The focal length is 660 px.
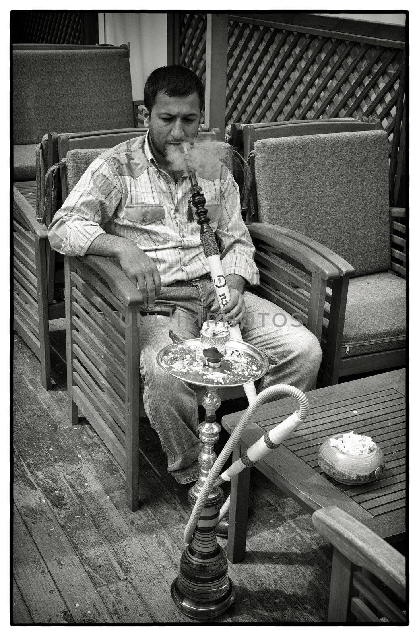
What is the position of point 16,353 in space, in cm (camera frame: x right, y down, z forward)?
(-89, 17, 304)

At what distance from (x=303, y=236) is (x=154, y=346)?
0.77 m

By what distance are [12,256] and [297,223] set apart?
1452mm

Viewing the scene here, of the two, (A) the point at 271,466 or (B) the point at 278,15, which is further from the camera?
(B) the point at 278,15

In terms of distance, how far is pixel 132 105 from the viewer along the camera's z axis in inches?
155

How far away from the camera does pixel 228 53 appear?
4617mm

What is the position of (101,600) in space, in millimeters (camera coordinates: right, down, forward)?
(-285, 750, 1749)

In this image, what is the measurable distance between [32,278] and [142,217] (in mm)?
741

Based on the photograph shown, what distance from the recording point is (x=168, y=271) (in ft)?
7.46

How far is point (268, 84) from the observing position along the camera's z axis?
14.3 feet

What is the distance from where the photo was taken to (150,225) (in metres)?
2.25

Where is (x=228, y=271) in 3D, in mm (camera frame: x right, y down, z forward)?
(68, -164, 2332)

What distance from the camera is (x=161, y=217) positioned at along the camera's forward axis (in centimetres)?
226

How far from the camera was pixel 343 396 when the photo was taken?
1940mm

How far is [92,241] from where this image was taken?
2.11m

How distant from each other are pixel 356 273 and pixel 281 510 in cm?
112

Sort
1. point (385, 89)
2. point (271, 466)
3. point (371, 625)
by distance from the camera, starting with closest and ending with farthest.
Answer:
1. point (371, 625)
2. point (271, 466)
3. point (385, 89)

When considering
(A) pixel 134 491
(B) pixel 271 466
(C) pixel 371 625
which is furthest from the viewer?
(A) pixel 134 491

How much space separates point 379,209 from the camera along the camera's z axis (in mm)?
2801

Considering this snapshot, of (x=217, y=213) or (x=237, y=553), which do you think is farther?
(x=217, y=213)

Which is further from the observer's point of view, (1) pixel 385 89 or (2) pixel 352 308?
(1) pixel 385 89

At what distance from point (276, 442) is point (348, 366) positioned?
987 millimetres

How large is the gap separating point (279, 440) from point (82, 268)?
1.10 metres
